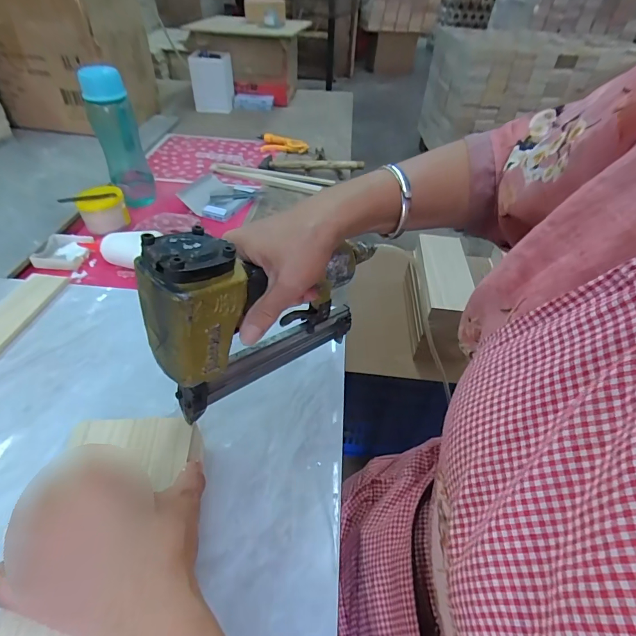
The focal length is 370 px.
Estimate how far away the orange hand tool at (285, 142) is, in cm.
99.4
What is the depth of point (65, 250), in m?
0.62
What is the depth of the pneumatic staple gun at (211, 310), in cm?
32.9
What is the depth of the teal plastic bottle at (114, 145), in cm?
69.7
